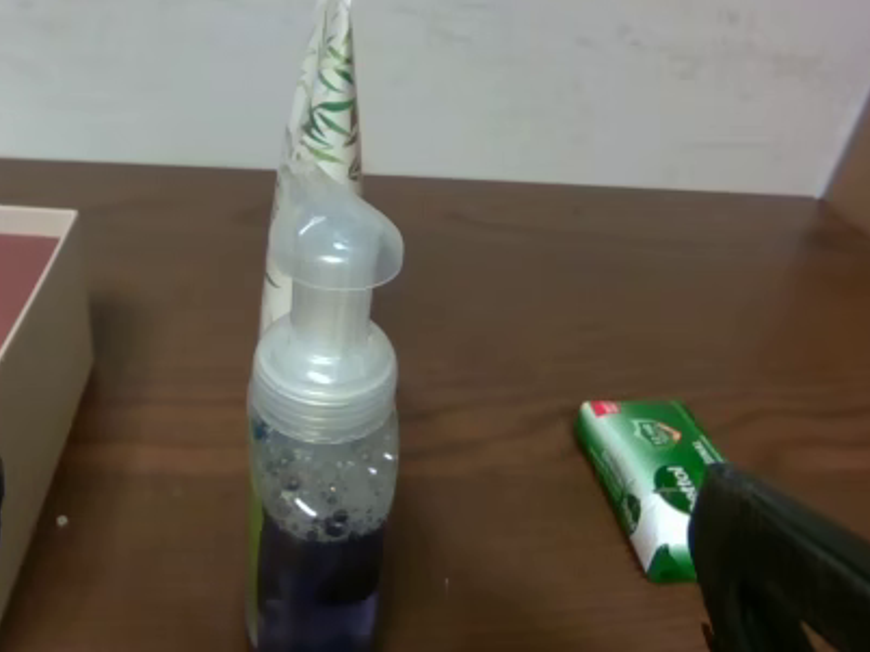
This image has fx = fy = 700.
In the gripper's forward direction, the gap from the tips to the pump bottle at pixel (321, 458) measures 77 millimeters.
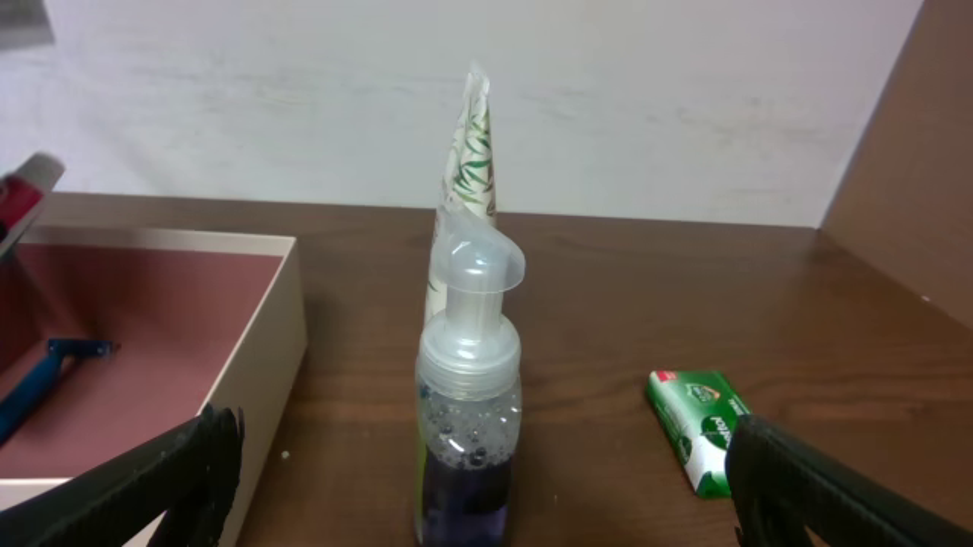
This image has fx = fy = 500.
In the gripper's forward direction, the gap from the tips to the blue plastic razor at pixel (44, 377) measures 181 millimeters.
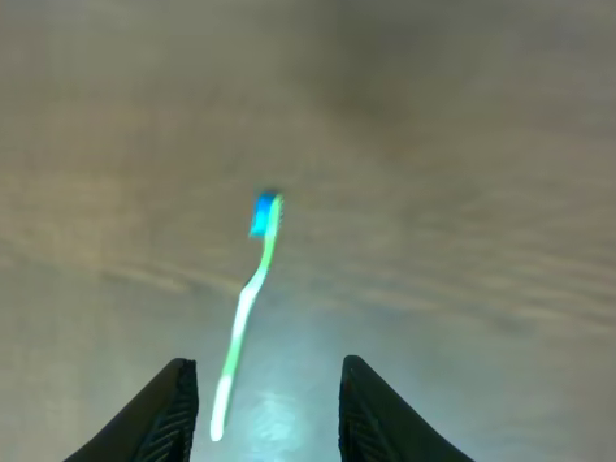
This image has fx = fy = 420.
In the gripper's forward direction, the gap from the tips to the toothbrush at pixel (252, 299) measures 188 millimeters.
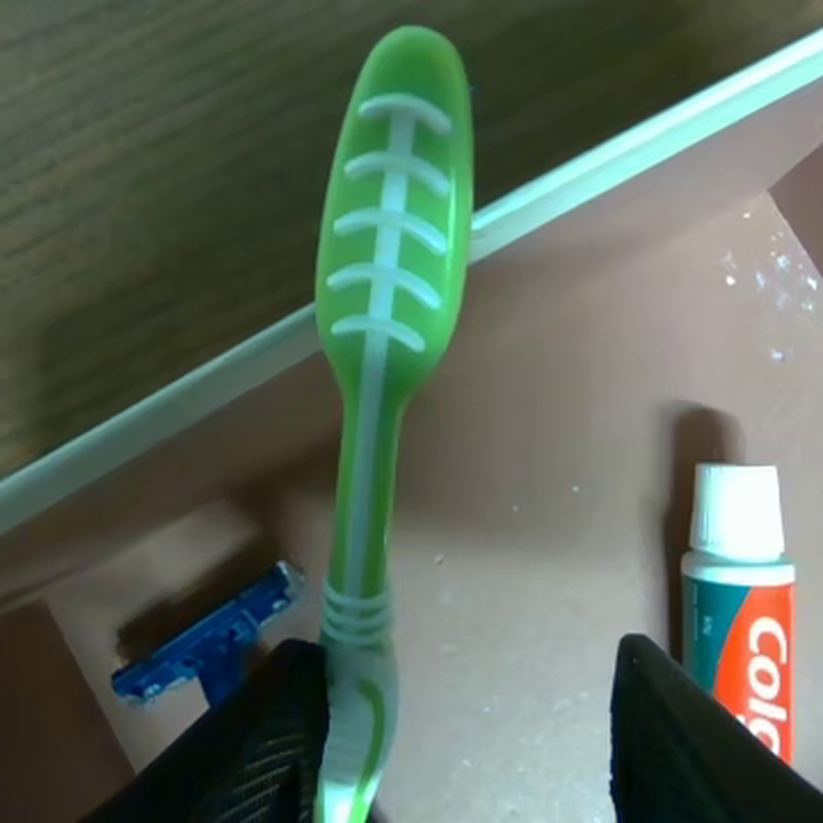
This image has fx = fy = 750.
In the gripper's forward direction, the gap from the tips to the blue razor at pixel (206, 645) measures 43 millimeters.
